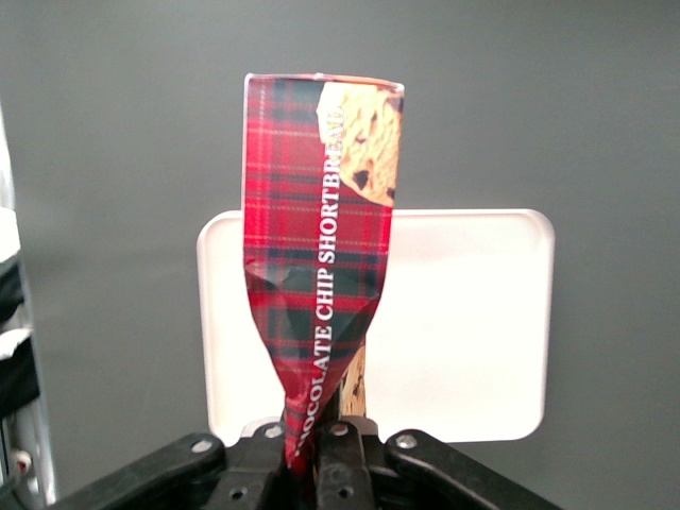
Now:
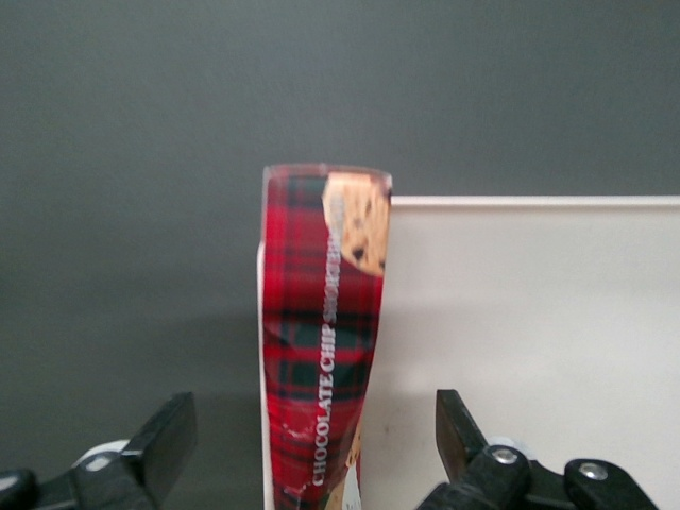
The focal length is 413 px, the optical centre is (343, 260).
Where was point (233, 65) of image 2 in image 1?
[160, 174]
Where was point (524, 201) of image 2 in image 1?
hidden
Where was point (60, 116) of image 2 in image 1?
[86, 199]
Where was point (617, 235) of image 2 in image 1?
hidden
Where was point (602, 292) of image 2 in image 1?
hidden
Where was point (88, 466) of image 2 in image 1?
on the gripper
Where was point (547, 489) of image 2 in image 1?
on the gripper
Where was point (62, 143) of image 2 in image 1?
[87, 211]
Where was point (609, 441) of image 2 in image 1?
hidden
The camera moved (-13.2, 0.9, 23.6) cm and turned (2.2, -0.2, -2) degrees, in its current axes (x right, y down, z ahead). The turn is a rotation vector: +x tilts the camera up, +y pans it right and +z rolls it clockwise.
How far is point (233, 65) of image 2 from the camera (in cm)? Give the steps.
Same point in image 1: (160, 174)
Lens distortion: small
With the camera's turn undone = (160, 174) rotated by (-2.2, 0.2, 2) degrees = (166, 184)
Disparity in y = 184 - 65 = 119 px
Pixels from centre = 184 - 260 = -76 px
Depth = (focal length * move down - pixels from centre * move ahead) / disparity = (413 * 0.9 - (-76) * 23.6) / 119 = (371.7 - (-1793.6)) / 119 = 2165.3 / 119 = 18.2 cm
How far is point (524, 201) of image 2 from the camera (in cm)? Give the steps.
Same point in image 1: hidden, so can't triangulate
Estimated depth ~ 19.1 cm
